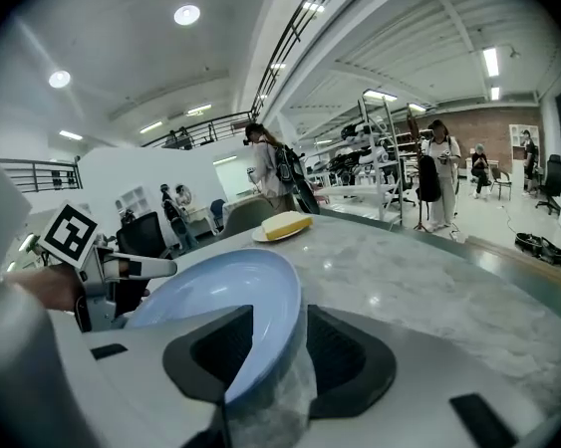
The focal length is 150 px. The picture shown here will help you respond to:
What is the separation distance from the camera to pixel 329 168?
249.3 centimetres

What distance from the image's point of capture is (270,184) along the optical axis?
152.7 centimetres

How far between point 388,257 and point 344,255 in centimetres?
6.3

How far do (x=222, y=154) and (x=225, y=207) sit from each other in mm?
4057

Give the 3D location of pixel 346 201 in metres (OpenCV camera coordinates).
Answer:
(1.633, -0.568, 3.575)

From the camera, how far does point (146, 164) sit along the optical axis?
281.0 centimetres

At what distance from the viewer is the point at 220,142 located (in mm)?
4617

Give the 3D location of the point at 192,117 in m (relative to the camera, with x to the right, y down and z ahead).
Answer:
(-4.104, -5.078, 5.757)

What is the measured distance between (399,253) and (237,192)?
19.454 ft

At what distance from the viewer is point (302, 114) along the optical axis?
12.036 feet

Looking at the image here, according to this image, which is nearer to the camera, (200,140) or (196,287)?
(196,287)

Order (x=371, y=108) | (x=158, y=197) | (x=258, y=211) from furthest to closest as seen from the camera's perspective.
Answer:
1. (x=158, y=197)
2. (x=371, y=108)
3. (x=258, y=211)

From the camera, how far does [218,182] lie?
370.9cm

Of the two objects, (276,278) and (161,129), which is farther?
(161,129)

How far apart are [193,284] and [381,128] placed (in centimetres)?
232.8

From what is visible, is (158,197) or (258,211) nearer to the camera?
(258,211)

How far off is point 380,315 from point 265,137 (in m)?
1.676

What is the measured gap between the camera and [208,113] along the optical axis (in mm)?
6036

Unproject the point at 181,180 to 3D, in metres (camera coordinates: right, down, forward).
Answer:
(-2.418, -1.093, 3.268)

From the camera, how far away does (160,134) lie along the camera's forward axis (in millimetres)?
5349

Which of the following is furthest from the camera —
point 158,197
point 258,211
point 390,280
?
point 158,197

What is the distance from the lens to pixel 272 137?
4.819 ft

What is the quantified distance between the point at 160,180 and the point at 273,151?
325.9 cm
